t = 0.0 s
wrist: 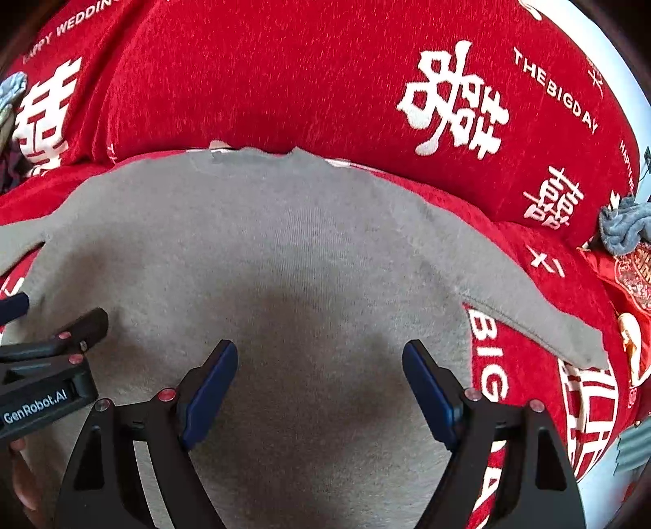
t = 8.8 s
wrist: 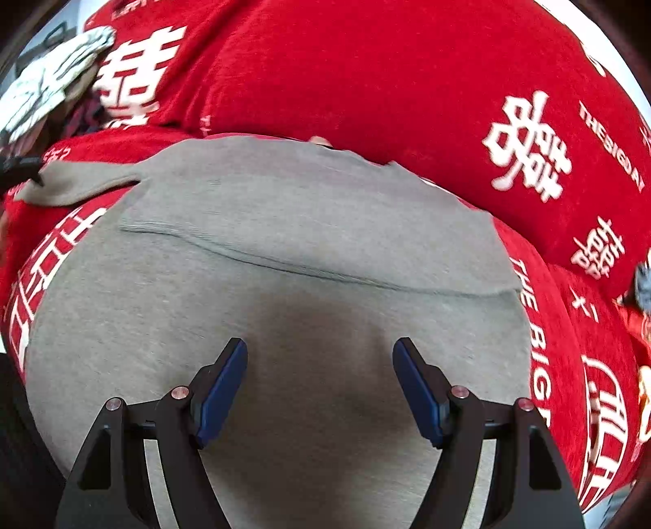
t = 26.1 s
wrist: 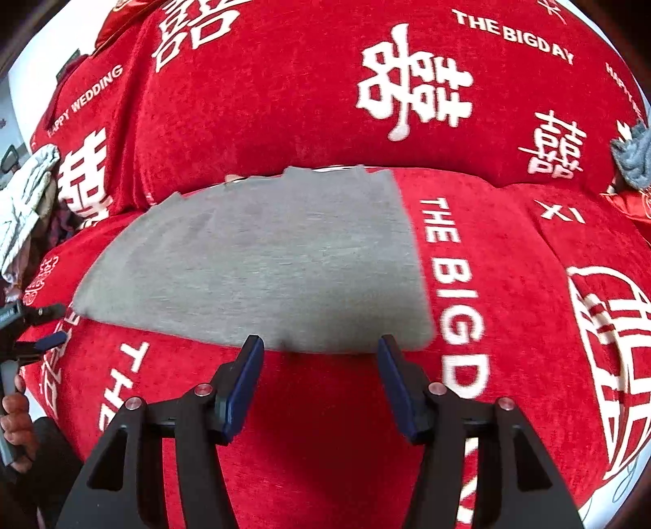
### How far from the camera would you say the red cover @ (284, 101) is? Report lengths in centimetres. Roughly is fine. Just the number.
32

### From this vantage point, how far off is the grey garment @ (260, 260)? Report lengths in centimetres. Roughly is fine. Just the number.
22

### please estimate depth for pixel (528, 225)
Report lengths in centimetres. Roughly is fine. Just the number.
26

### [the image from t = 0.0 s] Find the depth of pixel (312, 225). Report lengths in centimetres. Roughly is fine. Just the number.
22

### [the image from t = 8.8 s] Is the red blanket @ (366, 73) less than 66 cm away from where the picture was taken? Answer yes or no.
yes

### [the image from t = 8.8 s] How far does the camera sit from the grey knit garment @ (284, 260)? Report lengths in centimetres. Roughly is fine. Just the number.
18

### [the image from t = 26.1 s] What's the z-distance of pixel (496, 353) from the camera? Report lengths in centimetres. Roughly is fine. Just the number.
14

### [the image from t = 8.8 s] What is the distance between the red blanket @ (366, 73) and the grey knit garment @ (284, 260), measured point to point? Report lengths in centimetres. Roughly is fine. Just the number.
32

